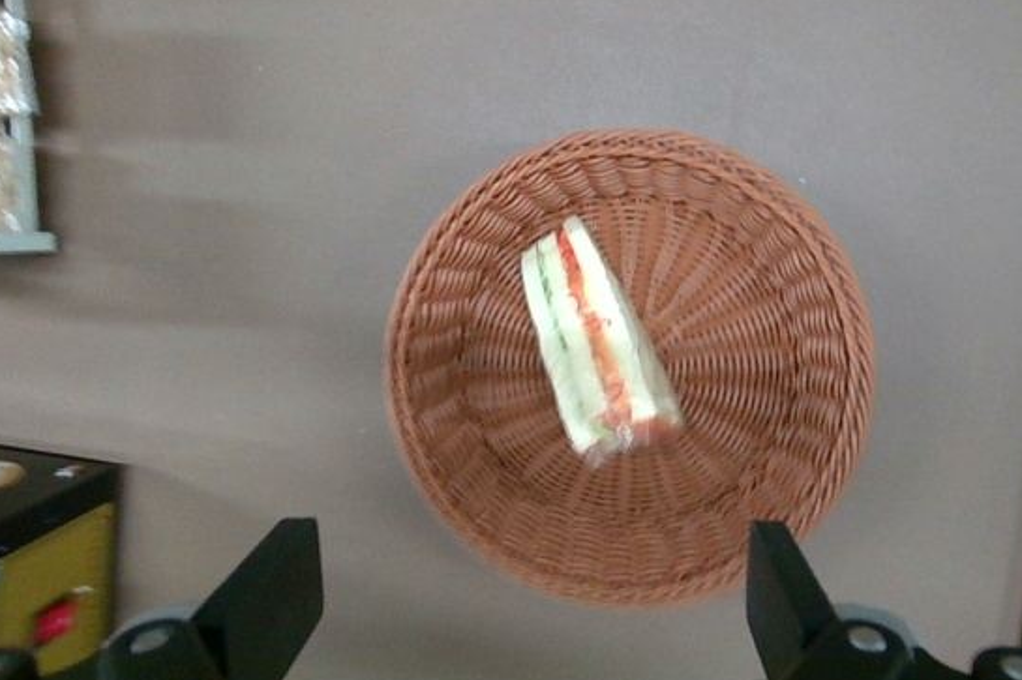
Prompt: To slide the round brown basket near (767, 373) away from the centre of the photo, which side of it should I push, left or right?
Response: left

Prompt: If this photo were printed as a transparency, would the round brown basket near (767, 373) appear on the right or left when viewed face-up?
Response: right

